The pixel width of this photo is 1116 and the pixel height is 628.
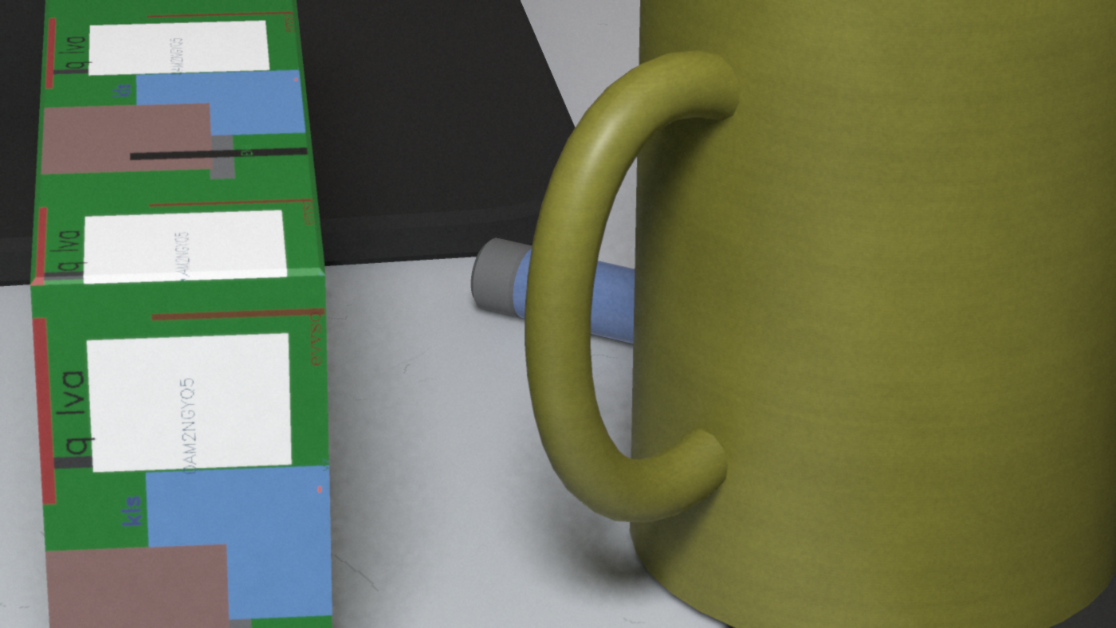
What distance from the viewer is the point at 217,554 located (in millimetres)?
551

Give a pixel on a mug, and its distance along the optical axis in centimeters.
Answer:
(850,309), 58.3 centimeters

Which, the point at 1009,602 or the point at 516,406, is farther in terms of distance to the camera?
the point at 516,406

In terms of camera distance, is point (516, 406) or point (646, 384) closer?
point (646, 384)

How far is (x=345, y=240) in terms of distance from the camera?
73.5cm

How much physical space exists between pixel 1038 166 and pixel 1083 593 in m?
0.081

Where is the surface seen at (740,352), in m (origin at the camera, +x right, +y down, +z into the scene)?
(0.028, 0.006, 0.594)

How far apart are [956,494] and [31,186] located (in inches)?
9.01

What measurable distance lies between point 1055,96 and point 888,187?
0.028m

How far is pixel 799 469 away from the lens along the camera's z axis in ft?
1.960

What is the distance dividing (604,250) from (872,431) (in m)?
0.164

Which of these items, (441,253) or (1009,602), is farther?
(441,253)

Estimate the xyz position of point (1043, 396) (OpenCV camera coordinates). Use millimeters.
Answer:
(75, 13, 595)

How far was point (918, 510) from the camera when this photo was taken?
1.958 feet

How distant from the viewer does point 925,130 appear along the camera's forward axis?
1.866 feet

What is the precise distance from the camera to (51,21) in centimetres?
61.6

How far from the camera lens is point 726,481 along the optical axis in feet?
1.988

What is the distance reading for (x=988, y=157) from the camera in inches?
22.52
